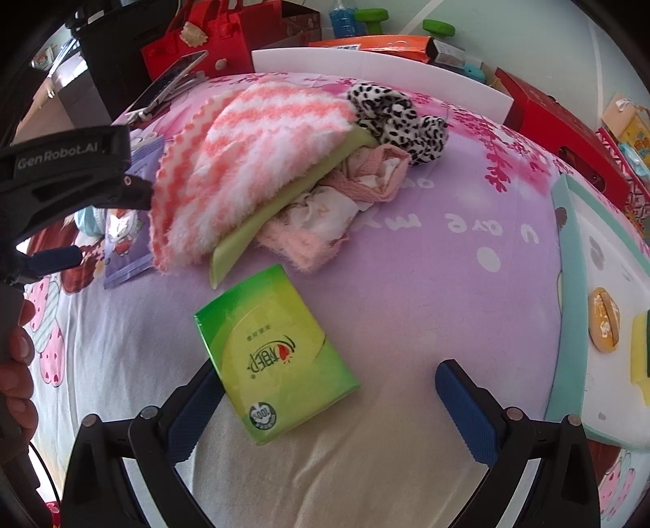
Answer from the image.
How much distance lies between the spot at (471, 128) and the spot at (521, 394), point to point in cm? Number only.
26.0
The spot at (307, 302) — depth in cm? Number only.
12.3
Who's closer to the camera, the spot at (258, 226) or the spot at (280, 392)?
spot at (280, 392)
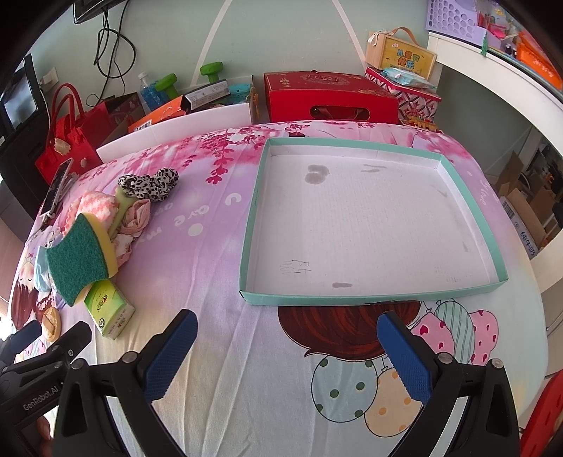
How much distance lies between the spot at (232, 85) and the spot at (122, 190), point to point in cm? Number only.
50.9
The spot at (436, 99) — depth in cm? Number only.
42.3
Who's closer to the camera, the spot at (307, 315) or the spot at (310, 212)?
spot at (307, 315)
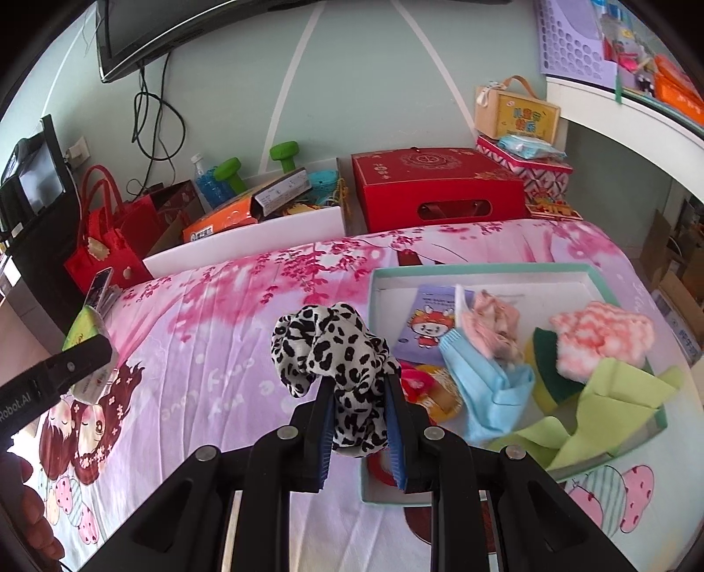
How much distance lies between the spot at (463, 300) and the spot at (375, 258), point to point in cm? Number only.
14.7
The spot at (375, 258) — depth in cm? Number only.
35.7
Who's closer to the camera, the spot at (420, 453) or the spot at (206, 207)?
spot at (420, 453)
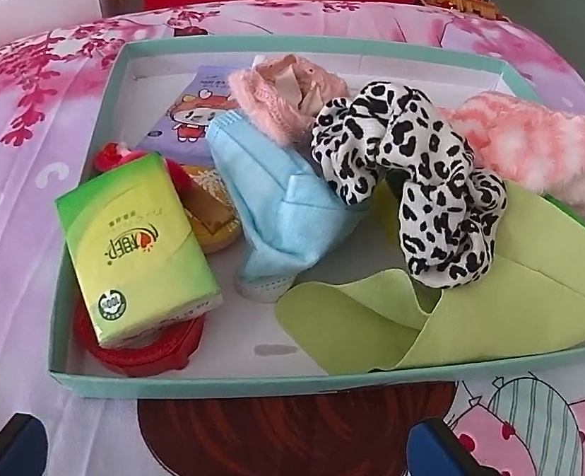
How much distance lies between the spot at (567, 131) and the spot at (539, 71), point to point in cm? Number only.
25.4
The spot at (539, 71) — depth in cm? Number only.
36.8
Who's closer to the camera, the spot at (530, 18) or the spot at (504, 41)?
spot at (504, 41)
